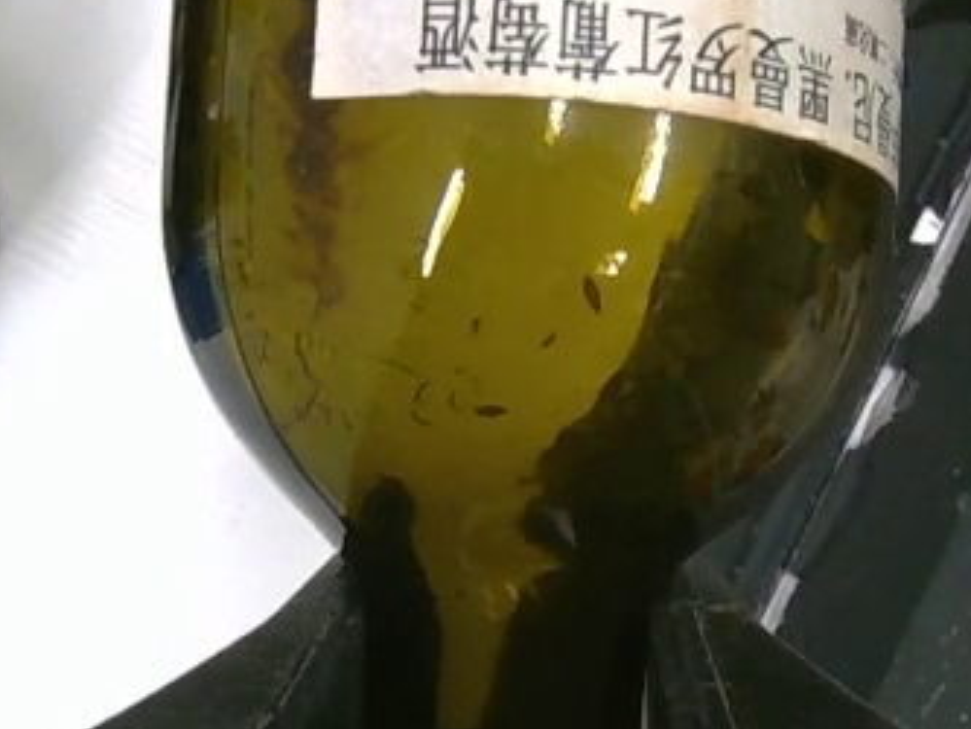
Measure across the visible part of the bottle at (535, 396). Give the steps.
Actual size ≈ 6.3 cm
Edge pixels: (215, 385), (827, 407)
Apparent size = √((827 − 215)² + (407 − 385)²) = 612 px
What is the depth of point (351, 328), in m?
0.101
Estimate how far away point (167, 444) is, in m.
0.415
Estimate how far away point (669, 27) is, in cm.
9.4
